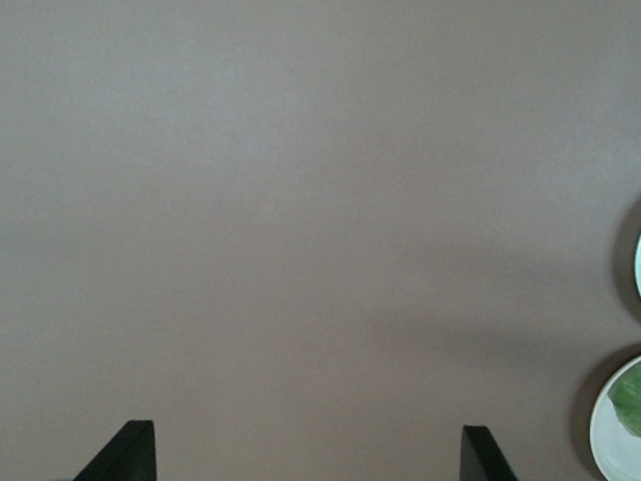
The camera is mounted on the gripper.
(1) What is the distance between the camera and point <441, 337>?
Solution: 0.602 metres
(2) What is the distance between the camera and point <109, 245>?
Solution: 0.613 metres
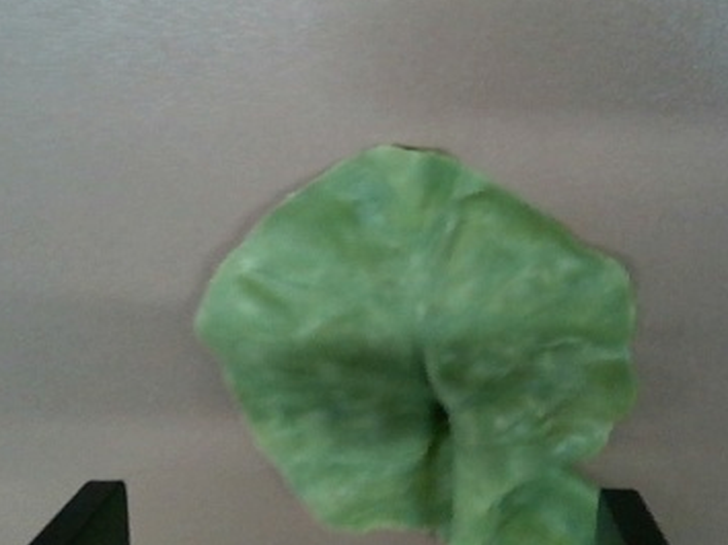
(3) What is the distance between the camera and point <25, 397>?
Solution: 0.230 metres
(4) What is the distance between the camera and point <138, 531>?
Solution: 0.242 metres
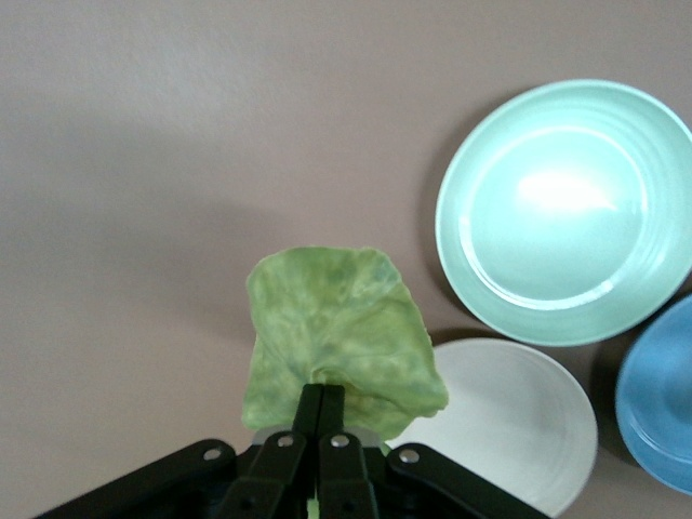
(5) What is the distance between the camera and point <66, 376>?
Solution: 0.393 metres
(6) What is the distance between the camera and point <150, 359>?
Solution: 0.383 metres
